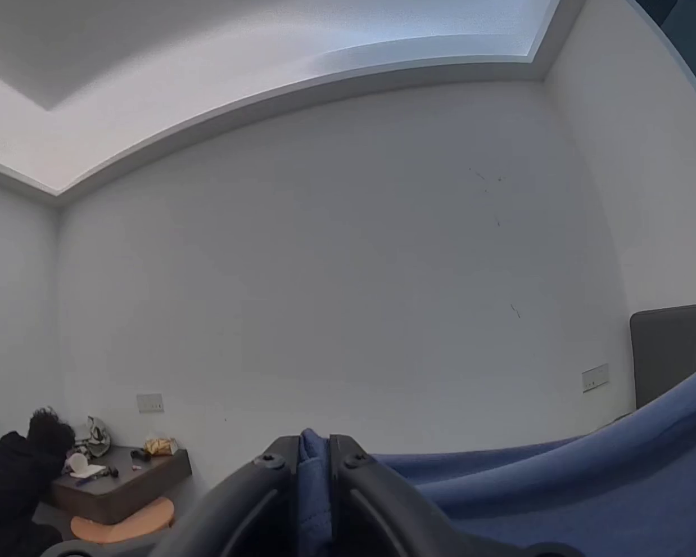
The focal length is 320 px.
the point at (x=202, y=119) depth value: 4.6 ft
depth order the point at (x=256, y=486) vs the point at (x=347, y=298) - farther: the point at (x=347, y=298)
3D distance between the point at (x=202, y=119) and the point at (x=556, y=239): 6.0 ft
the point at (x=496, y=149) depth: 4.7 ft
